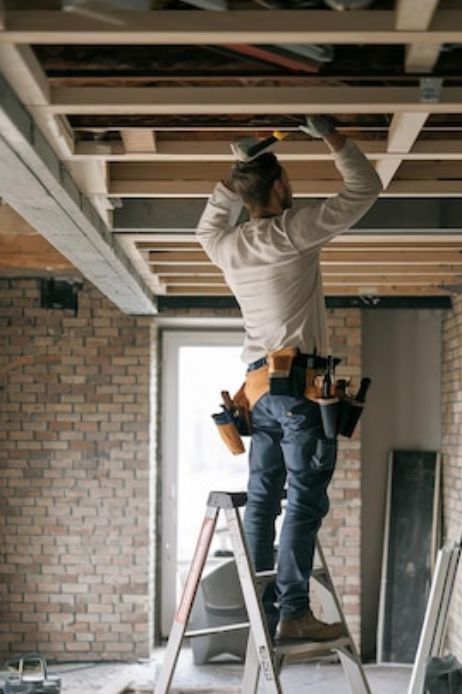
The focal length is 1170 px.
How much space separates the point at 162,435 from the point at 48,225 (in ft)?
17.0

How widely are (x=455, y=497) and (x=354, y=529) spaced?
1.06m

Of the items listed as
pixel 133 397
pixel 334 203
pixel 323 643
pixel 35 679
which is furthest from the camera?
pixel 133 397

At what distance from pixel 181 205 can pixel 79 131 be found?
3.83ft

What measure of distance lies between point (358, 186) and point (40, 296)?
19.0 ft

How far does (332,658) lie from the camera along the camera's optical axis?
871cm

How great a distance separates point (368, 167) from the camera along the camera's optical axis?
3382 millimetres

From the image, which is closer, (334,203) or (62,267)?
(334,203)

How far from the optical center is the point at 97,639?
345 inches

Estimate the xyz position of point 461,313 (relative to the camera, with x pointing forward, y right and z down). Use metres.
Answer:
(7.81, 1.54, -0.22)

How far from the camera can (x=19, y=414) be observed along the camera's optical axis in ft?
29.3

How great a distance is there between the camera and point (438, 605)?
23.8 feet

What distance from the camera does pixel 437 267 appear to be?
6.53 metres

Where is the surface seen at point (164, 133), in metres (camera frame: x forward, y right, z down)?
(3.79, -0.21, -0.68)

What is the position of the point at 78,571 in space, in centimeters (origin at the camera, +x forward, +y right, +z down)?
(881, -116, 170)

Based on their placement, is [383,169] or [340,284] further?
[340,284]

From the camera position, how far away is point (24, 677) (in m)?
7.31

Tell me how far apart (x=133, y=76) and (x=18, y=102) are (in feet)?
0.98

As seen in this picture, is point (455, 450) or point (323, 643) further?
point (455, 450)

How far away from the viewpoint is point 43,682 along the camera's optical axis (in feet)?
22.3

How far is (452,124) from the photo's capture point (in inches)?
141

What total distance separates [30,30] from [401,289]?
223 inches

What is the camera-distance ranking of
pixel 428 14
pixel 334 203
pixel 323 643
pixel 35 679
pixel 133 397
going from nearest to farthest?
pixel 428 14, pixel 334 203, pixel 323 643, pixel 35 679, pixel 133 397
